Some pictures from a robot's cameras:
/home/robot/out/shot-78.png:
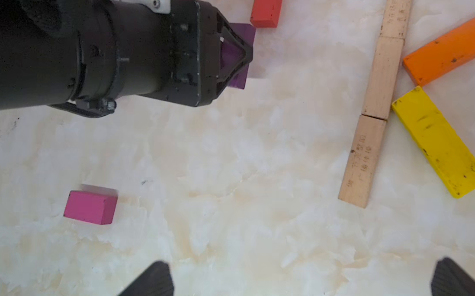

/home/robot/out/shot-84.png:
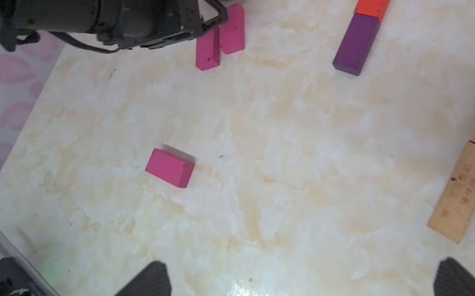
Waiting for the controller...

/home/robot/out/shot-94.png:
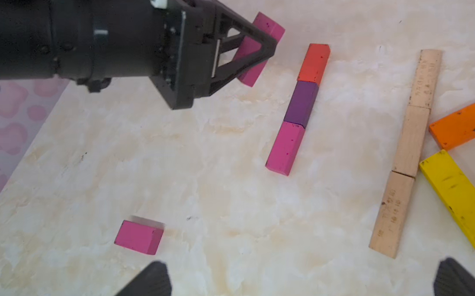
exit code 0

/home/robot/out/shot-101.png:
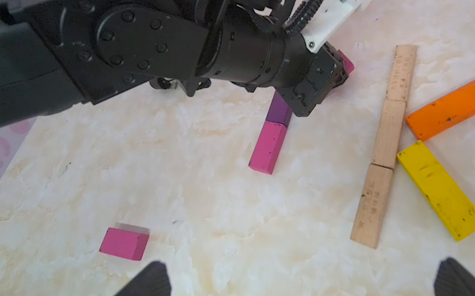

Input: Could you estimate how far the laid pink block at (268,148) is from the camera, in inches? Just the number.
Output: 14.4
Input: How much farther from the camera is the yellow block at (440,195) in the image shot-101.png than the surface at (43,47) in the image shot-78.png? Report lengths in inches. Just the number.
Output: 4.0
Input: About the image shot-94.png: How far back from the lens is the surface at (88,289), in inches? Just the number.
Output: 17.7
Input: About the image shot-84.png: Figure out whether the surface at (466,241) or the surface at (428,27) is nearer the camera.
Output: surface at (466,241)
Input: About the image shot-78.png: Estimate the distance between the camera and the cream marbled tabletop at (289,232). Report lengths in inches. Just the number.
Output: 11.2
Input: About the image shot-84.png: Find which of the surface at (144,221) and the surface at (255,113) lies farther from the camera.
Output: surface at (144,221)
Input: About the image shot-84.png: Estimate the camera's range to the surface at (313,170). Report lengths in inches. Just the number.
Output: 11.7
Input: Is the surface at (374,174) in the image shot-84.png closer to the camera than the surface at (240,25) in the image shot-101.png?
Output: no
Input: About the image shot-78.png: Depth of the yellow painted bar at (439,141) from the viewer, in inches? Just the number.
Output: 8.6
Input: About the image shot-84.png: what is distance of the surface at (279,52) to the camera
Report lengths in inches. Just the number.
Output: 13.7
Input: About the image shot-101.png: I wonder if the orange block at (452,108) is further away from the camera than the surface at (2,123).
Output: yes
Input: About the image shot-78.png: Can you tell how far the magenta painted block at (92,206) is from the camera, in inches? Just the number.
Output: 15.1
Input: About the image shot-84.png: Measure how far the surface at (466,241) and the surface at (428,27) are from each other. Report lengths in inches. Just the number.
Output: 7.5
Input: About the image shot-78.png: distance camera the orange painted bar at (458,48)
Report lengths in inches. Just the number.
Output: 8.6
